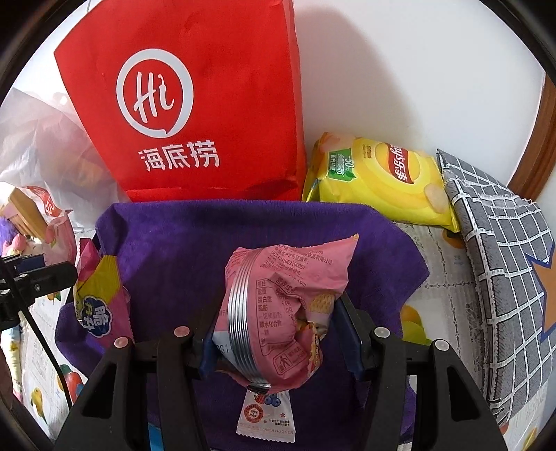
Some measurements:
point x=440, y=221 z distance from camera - 19 centimeters
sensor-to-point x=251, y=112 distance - 13 centimeters
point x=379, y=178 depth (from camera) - 20 centimeters
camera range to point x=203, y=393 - 13 centimeters
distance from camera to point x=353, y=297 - 16 centimeters
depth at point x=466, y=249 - 18 centimeters
